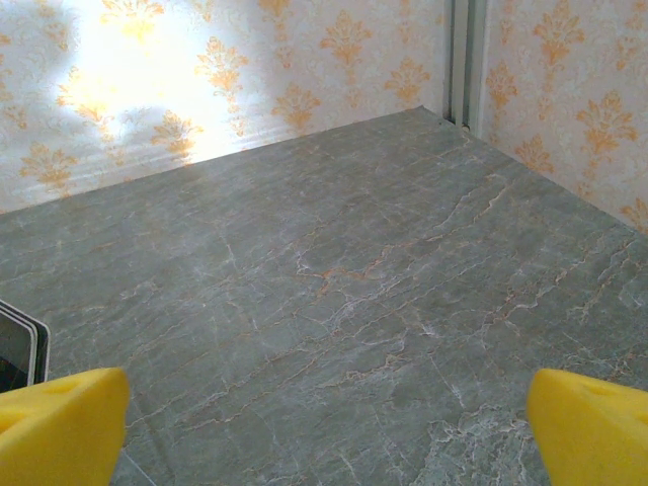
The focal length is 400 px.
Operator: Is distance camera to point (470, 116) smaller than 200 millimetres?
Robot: no
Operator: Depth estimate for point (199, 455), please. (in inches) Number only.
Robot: 7.4
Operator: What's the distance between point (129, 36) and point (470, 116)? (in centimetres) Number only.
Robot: 39.7
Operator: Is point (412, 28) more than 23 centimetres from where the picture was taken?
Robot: yes
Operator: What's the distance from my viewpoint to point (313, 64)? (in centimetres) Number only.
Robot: 45.4
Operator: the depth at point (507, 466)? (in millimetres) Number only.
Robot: 164
